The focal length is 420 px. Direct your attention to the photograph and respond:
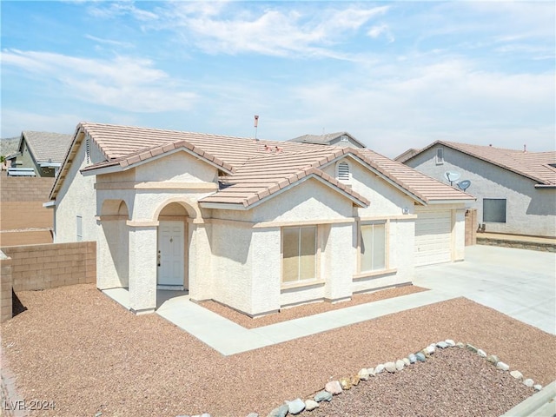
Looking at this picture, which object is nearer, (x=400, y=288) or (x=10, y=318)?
(x=10, y=318)

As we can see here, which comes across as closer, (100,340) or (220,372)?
(220,372)

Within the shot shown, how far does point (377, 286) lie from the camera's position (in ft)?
45.1

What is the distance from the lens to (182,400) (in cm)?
654

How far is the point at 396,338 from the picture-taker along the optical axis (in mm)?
9359

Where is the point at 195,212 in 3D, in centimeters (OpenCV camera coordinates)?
(-230, 11, 1172)

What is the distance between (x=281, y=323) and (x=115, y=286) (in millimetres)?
6149

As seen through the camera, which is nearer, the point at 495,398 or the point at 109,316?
the point at 495,398

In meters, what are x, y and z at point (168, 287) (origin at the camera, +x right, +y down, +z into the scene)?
(-3.51, 2.51, 13.51)

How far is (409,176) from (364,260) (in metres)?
7.50

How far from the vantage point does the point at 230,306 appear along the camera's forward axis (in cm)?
1135

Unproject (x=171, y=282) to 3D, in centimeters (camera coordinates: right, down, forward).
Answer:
(-341, 238, 1354)

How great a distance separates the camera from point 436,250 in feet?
61.9

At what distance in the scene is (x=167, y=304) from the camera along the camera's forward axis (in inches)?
466

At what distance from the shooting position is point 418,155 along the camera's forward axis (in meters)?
32.2

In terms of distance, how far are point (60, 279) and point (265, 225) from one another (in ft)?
24.1

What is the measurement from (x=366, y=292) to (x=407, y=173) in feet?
28.0

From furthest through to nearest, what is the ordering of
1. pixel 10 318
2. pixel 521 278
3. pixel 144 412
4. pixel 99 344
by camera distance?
pixel 521 278
pixel 10 318
pixel 99 344
pixel 144 412

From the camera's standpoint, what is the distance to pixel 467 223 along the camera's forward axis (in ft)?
80.9

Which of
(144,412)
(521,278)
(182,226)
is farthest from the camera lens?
(521,278)

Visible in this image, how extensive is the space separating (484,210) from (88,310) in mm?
24829

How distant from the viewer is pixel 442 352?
29.1 feet

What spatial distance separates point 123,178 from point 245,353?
5852 mm
